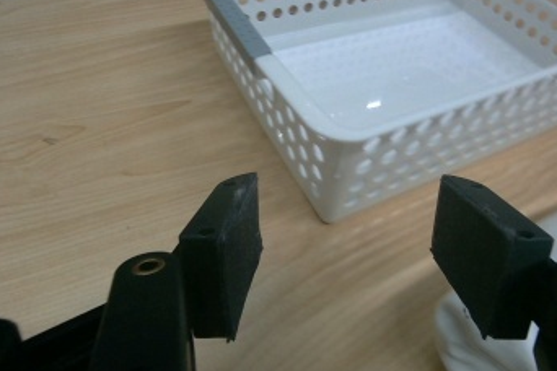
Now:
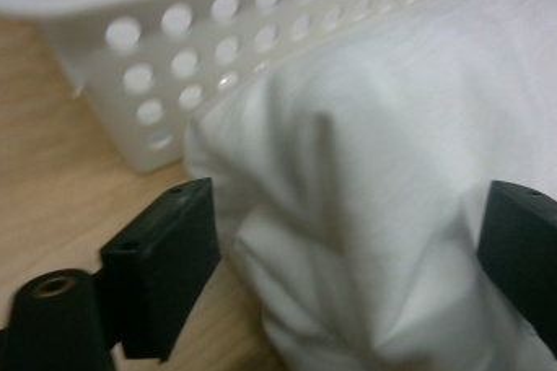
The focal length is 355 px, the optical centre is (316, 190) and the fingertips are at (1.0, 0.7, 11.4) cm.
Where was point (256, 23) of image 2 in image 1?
[434, 132]
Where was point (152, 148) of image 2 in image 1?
[344, 206]
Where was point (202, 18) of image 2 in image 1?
[411, 133]
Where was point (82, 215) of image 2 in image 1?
[288, 248]
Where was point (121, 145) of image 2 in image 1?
[327, 203]
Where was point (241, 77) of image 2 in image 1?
[411, 165]
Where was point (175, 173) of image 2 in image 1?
[350, 223]
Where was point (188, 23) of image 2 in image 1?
[402, 136]
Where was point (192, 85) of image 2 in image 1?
[385, 170]
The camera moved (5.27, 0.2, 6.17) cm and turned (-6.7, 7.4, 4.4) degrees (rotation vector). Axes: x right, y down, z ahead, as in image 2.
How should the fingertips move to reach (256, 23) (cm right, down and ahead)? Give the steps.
Same point in image 1: (434, 132)
Lens distortion: small
With the camera's turn undone = (434, 132) rotated by (6.7, -7.4, -4.4) degrees = (381, 84)
Shift in x = 381 − 256 = 125 px
Pixels from centre = 381 − 316 = 65 px
Depth = (focal length × move right − pixels from centre × move ahead) ÷ shift = (355 × 5.27 − 65 × 6.17) ÷ 125 = (1870.85 − 401.05) ÷ 125 = 1469.8 ÷ 125 = 11.8 cm
Right of the camera = (x − centre x) × depth ÷ focal length = (256 − 316) × 11.8 ÷ 355 = -2.0 cm
Down from the camera = (y − centre y) × depth ÷ focal length = (23 − 190) × 11.8 ÷ 355 = -5.6 cm
From the fingertips = (right, down, depth) − fingertips = (-2.0, -5.6, 11.8) − (1.0, 0.7, 11.4) = (-3.0, -6.3, 0.4) cm
Between the fingers? no
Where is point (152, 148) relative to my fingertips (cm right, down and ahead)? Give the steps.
Same point in image 1: (344, 206)
Lens distortion: small
With the camera's turn undone = (344, 206) rotated by (6.7, -7.4, -4.4) degrees = (298, 164)
Shift in x = 298 − 152 = 146 px
Pixels from centre = 298 − 316 = -18 px
Depth = (focal length × move right − pixels from centre × move ahead) ÷ shift = (355 × 5.27 − (-18) × 6.17) ÷ 146 = (1870.85 − (-111.06)) ÷ 146 = 1981.91 ÷ 146 = 13.6 cm
Right of the camera = (x − centre x) × depth ÷ focal length = (152 − 316) × 13.6 ÷ 355 = -6.3 cm
Down from the camera = (y − centre y) × depth ÷ focal length = (148 − 190) × 13.6 ÷ 355 = -1.6 cm
From the fingertips = (right, down, depth) − fingertips = (-6.3, -1.6, 13.6) − (1.0, 0.7, 11.4) = (-7.3, -2.3, 2.2) cm
Between the fingers? no
